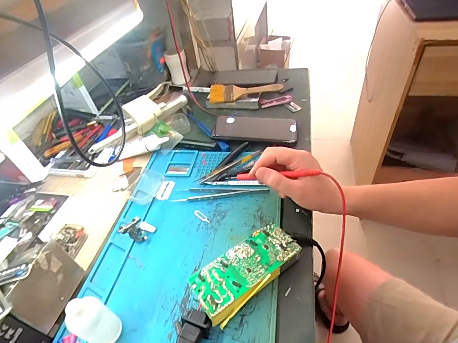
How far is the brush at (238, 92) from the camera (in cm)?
62.3
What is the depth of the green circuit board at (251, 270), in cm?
33.9
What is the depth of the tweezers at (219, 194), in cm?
44.4
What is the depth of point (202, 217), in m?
0.42
